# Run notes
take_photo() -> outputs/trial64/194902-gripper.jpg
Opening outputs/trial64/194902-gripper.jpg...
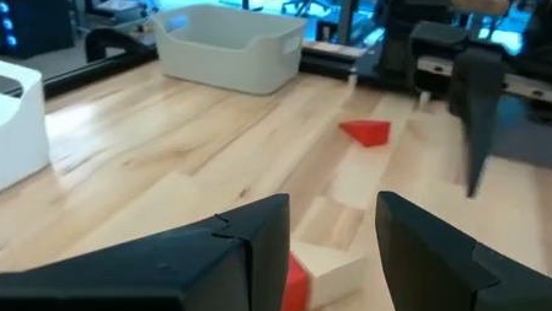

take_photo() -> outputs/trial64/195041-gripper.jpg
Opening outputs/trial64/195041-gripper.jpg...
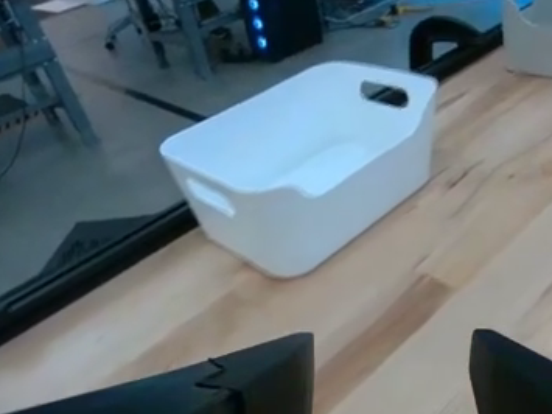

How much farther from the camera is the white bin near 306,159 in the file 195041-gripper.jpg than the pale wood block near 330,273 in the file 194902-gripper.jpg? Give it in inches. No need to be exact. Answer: 10
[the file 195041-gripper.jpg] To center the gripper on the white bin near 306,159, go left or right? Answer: left
